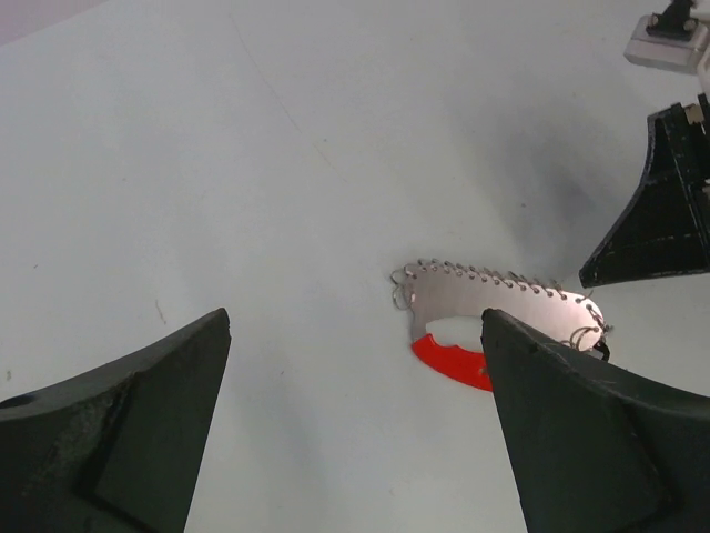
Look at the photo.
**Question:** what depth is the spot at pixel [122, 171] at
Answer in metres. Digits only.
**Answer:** 0.42

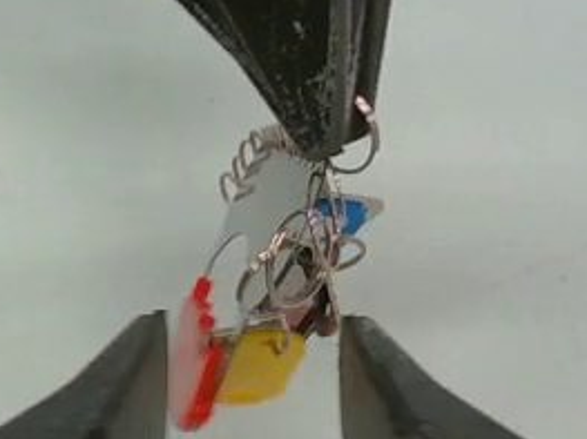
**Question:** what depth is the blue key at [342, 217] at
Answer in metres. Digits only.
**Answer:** 0.22

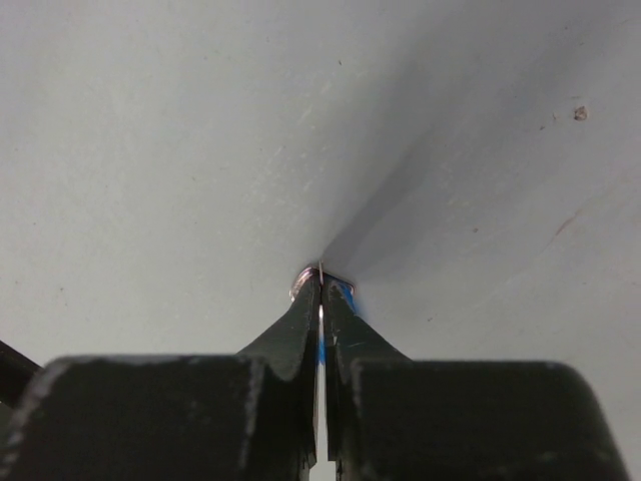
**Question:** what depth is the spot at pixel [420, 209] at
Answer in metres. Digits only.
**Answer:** 0.14

